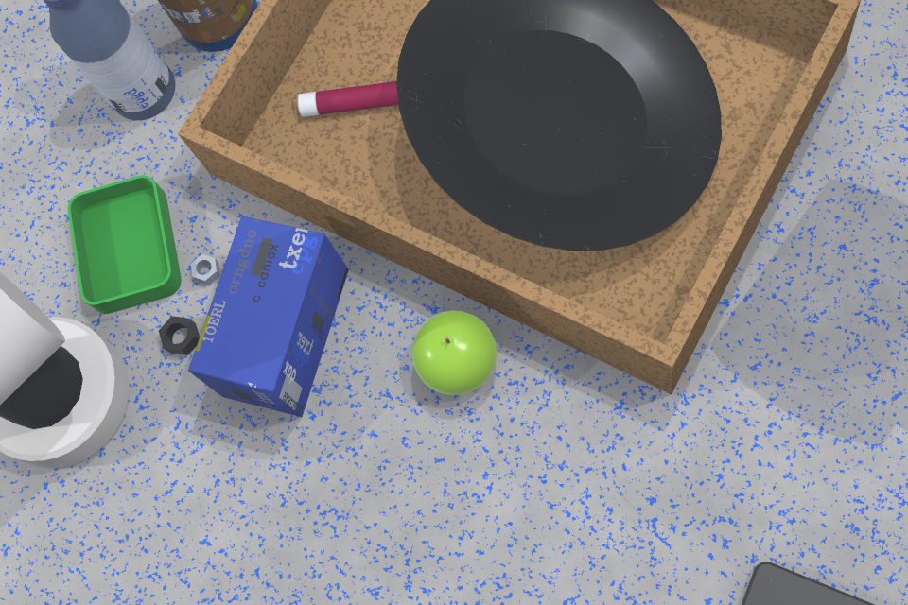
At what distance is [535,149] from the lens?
945 millimetres

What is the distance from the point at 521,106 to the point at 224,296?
0.848ft

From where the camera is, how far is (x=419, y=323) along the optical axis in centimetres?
96.0

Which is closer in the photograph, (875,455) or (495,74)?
(875,455)

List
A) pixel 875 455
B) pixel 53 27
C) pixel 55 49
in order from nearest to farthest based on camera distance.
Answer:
pixel 875 455
pixel 53 27
pixel 55 49

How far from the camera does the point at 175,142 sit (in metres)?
1.039

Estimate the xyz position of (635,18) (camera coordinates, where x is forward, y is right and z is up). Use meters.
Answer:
(0.995, 0.139, 0.219)

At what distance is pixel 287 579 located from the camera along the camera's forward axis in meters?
0.916

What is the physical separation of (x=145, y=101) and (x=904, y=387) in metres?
0.612

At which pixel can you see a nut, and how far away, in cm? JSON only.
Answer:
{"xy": [172, 328], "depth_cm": 98.1}

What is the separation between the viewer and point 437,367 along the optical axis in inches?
35.22

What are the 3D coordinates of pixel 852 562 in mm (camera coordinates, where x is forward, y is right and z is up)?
(862, 266, -174)

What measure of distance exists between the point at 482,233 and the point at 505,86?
0.363ft

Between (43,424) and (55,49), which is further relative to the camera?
(55,49)

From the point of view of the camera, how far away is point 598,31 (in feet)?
3.259

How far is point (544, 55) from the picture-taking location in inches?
38.54

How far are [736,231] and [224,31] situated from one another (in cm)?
44.3

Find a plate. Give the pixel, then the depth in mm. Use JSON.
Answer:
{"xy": [561, 116], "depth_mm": 960}

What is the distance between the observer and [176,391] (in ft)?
3.190
